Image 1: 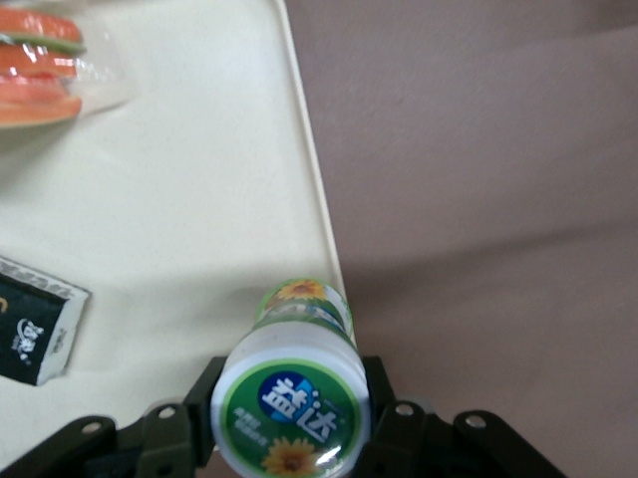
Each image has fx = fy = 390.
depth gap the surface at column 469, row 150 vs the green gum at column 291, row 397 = 10 cm.
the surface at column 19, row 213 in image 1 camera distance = 22 cm.
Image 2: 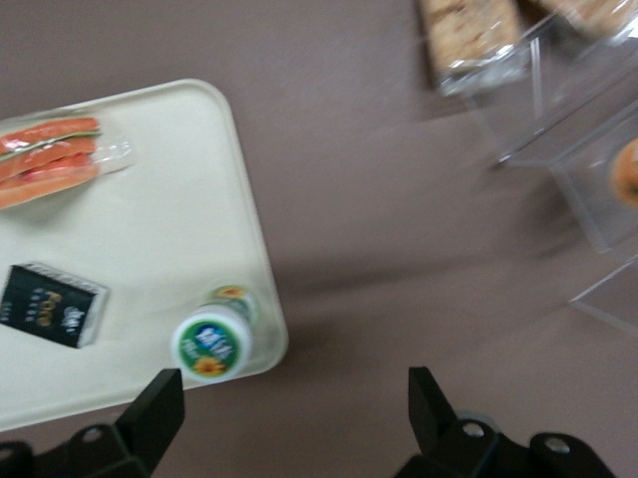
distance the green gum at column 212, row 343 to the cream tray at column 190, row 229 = 12 cm.
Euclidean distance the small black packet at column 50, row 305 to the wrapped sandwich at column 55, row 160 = 12 cm.
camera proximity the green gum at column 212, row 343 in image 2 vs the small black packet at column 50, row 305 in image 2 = The green gum.
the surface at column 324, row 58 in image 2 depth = 33 cm.
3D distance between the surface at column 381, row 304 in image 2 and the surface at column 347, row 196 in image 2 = 11 cm.
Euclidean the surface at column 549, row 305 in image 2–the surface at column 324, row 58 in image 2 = 31 cm.
